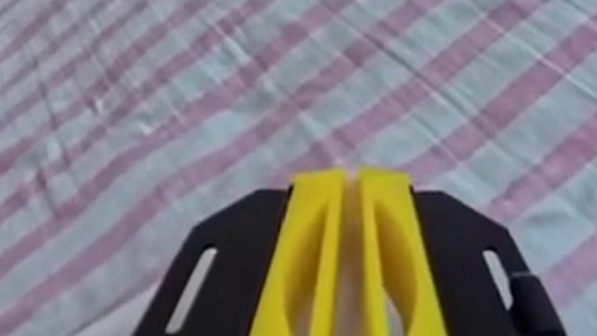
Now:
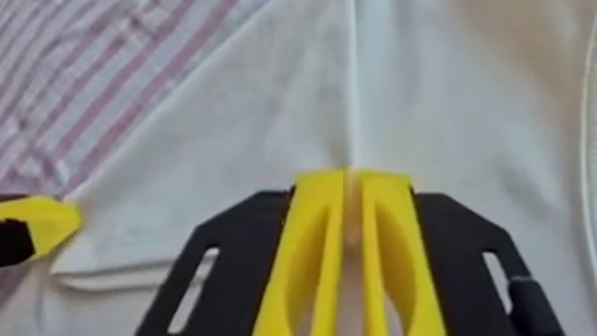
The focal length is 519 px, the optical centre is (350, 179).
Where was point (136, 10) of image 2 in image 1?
[44, 162]
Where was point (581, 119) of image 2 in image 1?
out of view
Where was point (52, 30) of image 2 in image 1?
out of view
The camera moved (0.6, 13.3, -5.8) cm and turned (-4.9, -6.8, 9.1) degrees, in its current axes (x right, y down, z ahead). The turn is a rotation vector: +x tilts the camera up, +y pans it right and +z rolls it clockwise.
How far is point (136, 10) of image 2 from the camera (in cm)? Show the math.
Same point in image 1: (44, 162)
Lens distortion: too large to triangulate
Depth by eye ~ 40.7 cm
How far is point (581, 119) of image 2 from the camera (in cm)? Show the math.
Same point in image 1: out of view, so can't triangulate
Depth by eye ~ 20.3 cm
